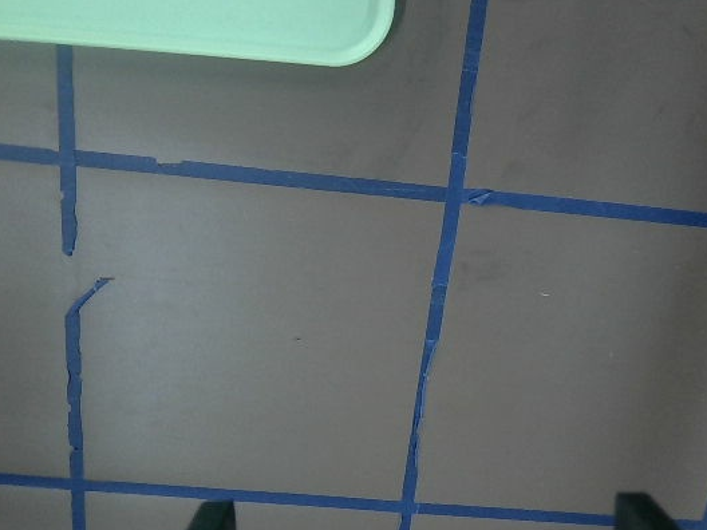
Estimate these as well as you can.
[request] What's the camera depth reading for the spot at pixel (x=161, y=392)? Tell me briefly.
[reply] 43.4 centimeters or so.
[request] What's the camera depth reading for the spot at pixel (x=692, y=56)? Tell me briefly.
[reply] 37.8 centimeters or so.
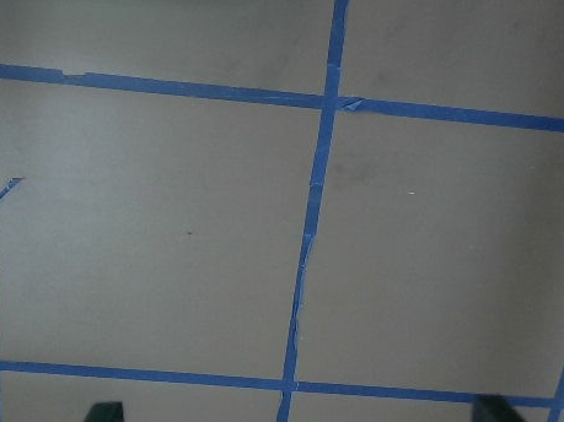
[request] What's the camera depth reading for the spot at pixel (x=105, y=387)? Tell me briefly.
[reply] 46.6 centimeters or so.
[request] What's the camera depth reading for the spot at pixel (x=149, y=398)? Tell me briefly.
[reply] 47.3 centimeters or so.
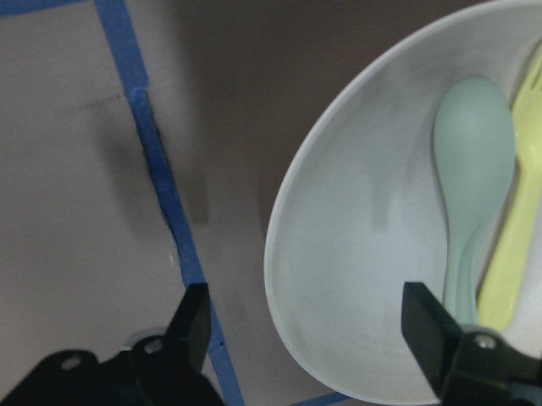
[request] What's the camera depth reading for the spot at pixel (x=362, y=179)? Tell me briefly.
[reply] 18.1 centimeters or so.
[request] What's the camera depth reading for the spot at pixel (x=79, y=134)? Tell me briefly.
[reply] 15.1 centimeters or so.
